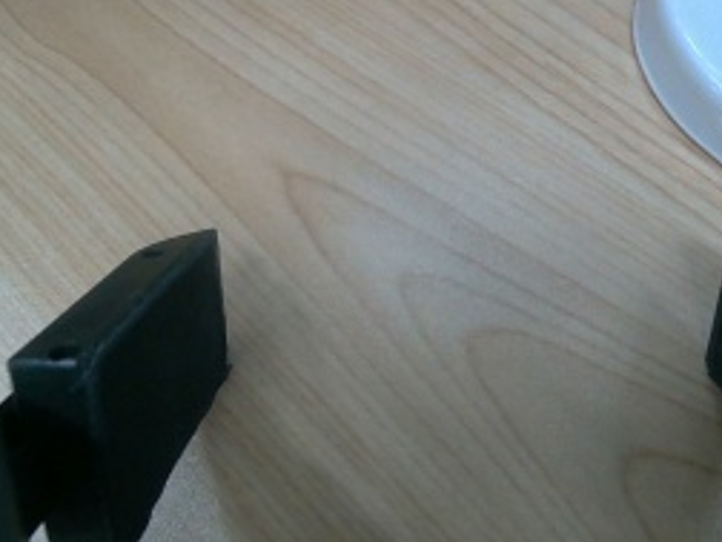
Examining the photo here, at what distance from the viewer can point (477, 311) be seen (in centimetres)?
10.4

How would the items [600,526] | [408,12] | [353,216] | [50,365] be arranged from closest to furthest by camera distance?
[50,365] → [600,526] → [353,216] → [408,12]

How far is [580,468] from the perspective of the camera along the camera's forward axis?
0.093m

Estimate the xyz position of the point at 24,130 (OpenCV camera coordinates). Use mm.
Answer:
(-67, -28, 128)

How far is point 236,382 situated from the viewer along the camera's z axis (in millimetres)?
103

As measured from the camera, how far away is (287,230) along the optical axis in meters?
0.114

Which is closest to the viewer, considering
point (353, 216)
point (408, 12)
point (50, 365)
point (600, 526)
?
point (50, 365)

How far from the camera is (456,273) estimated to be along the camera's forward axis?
0.353ft

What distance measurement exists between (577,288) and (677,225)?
23 millimetres

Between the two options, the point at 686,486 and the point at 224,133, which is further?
the point at 224,133

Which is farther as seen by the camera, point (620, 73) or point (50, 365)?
point (620, 73)

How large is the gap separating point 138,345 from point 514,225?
6.8 centimetres

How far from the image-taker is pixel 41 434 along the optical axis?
6.4 centimetres

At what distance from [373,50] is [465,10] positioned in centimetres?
2.3

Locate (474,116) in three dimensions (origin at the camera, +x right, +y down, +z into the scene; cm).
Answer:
(2.3, -3.1, 12.2)

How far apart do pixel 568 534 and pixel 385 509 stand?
1.05 inches

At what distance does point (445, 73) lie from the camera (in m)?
0.127

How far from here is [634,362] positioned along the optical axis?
0.323ft

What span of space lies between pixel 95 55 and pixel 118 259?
51mm

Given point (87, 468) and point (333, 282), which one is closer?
point (87, 468)

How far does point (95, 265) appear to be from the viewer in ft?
0.372

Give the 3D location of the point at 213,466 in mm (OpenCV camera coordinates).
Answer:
(-22, 29, 97)
